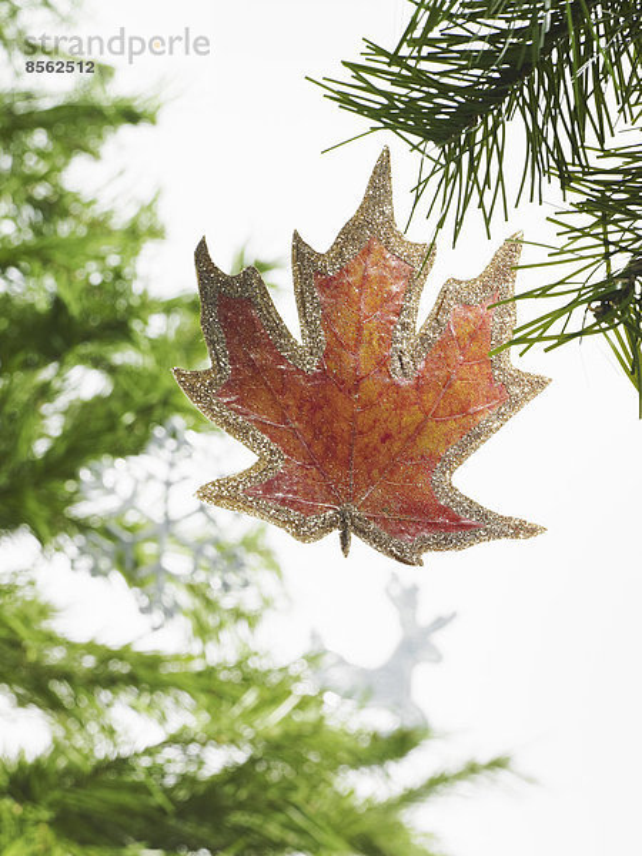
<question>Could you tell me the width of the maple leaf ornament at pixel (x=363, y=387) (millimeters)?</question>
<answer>90 millimeters</answer>
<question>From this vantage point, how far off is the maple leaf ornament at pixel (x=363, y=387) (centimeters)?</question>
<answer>34.0 centimeters</answer>
